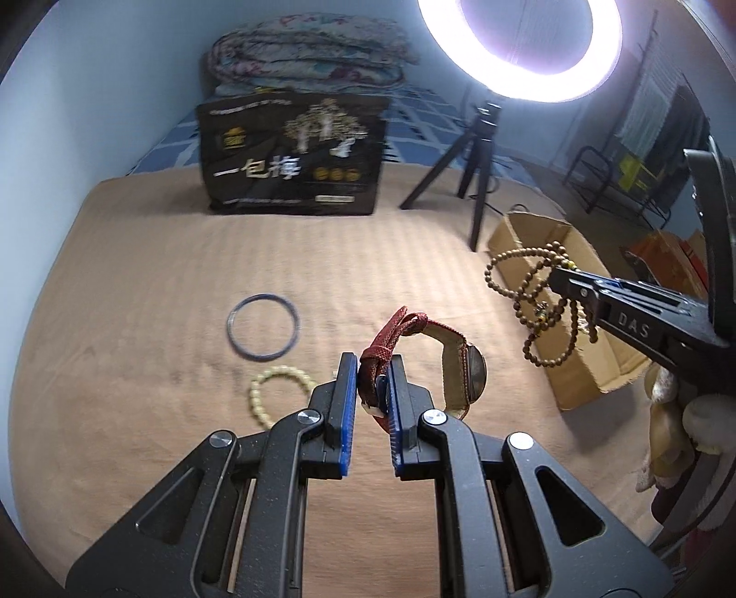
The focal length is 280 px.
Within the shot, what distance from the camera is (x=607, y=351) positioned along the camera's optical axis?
29.1 centimetres

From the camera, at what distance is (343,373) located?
0.104m

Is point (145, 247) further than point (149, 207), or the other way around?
point (149, 207)

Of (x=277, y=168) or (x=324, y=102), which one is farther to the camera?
(x=277, y=168)

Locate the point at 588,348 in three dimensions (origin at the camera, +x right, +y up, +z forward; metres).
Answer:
(0.294, -0.077, 0.290)

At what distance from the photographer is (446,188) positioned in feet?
1.547

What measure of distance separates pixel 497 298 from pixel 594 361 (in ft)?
0.552

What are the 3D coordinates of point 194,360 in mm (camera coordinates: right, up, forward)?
(-159, -64, 219)

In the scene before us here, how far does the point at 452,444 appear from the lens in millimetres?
64

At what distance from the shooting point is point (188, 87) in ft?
1.944

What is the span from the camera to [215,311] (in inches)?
9.96

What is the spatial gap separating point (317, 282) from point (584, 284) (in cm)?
24.6

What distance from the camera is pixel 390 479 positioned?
0.616 ft

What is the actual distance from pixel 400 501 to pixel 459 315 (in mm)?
198

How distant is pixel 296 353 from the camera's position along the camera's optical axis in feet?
0.803

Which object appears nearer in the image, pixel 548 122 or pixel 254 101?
pixel 254 101

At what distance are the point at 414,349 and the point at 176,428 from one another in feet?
0.757

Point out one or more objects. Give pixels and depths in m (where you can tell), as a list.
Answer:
- dark bangle (262, 331)
- pale green bead bracelet (280, 395)
- gold wristwatch (464, 368): 0.135 m
- cardboard box (594, 362)
